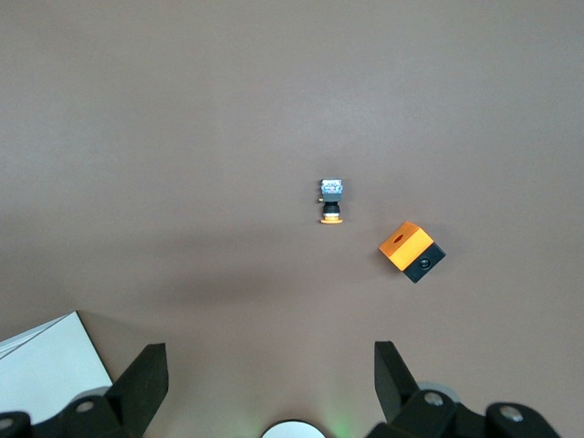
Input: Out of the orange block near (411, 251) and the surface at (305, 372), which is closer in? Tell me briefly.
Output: The orange block near (411, 251).
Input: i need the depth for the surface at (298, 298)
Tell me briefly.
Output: 664 mm or so.
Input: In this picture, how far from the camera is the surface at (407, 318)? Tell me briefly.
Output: Approximately 668 mm.
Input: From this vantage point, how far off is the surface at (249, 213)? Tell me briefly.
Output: That's 638 mm.
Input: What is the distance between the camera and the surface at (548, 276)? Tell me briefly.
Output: The camera is 651 mm from the surface at (548, 276).
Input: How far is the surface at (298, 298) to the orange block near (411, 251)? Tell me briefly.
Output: About 225 mm.
